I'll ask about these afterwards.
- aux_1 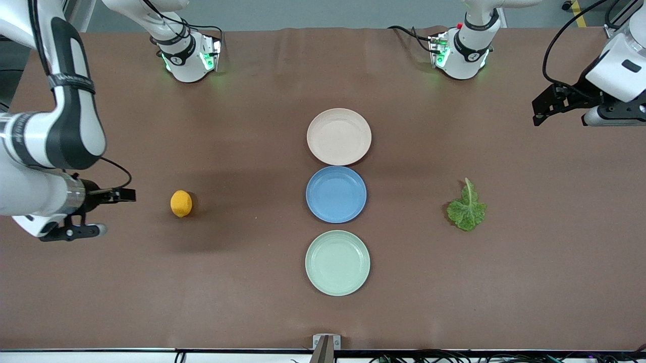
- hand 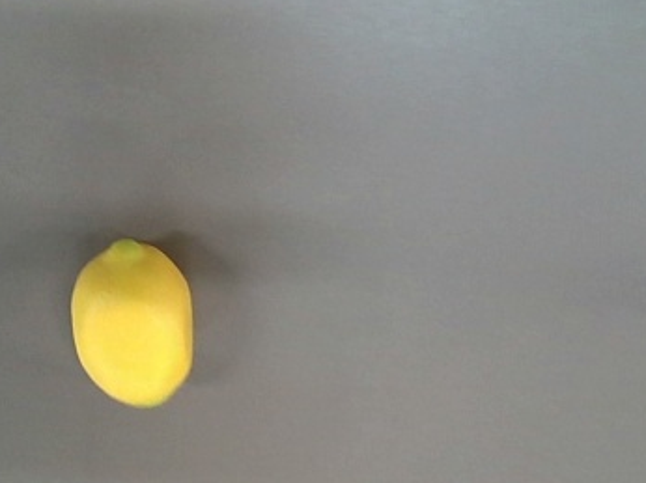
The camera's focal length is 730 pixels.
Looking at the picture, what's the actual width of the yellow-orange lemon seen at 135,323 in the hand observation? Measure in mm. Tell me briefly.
Around 62 millimetres across.
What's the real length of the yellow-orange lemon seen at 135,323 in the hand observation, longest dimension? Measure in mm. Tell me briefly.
About 88 millimetres.
